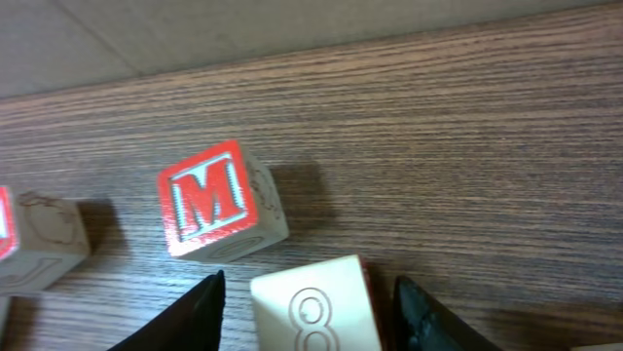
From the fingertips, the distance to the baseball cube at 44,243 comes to 4.1 in.
